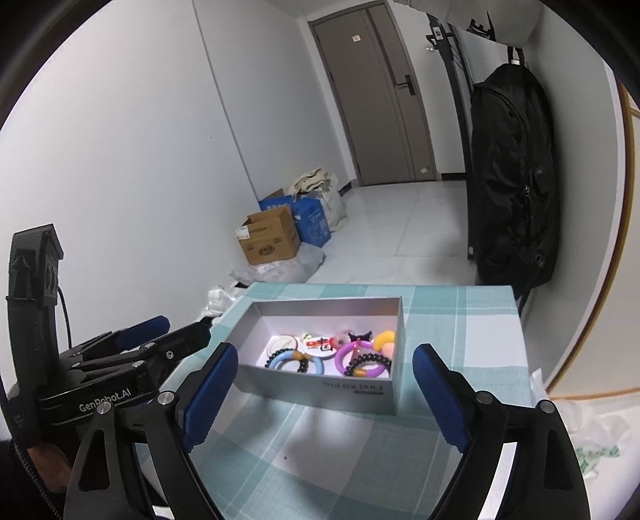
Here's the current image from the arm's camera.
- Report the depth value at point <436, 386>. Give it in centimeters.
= 8.0
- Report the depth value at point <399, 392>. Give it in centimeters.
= 20.3
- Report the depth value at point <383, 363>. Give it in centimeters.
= 22.5
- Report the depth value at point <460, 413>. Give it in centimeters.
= 6.1
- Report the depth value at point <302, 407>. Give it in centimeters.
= 22.4
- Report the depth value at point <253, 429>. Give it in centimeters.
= 21.0
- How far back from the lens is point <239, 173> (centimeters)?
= 122.8
